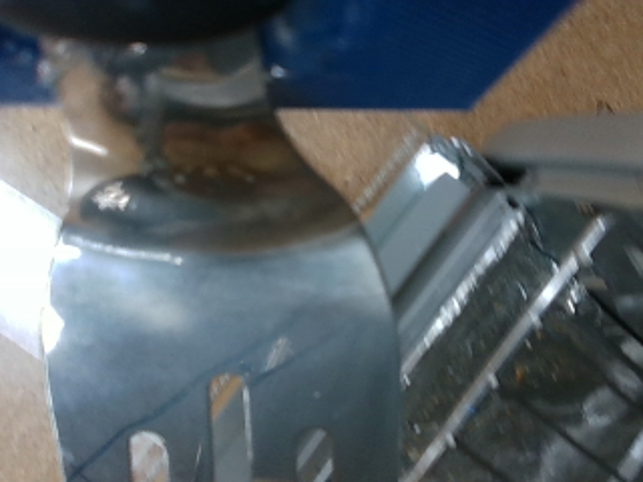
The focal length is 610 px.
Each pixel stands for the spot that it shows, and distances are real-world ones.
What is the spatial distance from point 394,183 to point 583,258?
0.073 m

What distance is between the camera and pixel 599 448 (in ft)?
0.797

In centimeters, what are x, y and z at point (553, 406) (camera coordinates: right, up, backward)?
(8.4, -6.4, -23.5)

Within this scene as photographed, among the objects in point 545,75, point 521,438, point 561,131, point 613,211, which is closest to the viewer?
point 613,211

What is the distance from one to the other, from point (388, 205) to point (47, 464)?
17.1 cm

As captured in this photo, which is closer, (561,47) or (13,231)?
(13,231)

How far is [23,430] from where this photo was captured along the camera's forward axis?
0.796 ft

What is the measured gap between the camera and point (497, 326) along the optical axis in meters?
0.222

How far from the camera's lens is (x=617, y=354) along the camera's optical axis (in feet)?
0.788

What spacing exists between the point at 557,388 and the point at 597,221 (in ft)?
0.328

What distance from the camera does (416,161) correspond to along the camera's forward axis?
0.211 m

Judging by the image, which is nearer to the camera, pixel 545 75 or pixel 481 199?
pixel 481 199

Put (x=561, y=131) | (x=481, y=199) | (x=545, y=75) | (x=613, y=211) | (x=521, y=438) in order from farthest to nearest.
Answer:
1. (x=545, y=75)
2. (x=521, y=438)
3. (x=481, y=199)
4. (x=561, y=131)
5. (x=613, y=211)

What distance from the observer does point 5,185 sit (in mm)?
231

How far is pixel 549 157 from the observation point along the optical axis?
178 mm

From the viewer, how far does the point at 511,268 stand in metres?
0.217

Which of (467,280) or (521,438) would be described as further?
(521,438)

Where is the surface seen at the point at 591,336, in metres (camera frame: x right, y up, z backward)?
(0.099, -0.037, -0.236)

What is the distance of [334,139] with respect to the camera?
0.268 metres

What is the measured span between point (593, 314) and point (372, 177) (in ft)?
0.349

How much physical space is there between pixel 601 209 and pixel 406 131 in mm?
127

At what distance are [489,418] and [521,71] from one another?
0.163m

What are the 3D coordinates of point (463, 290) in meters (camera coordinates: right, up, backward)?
(0.042, -0.017, -0.196)
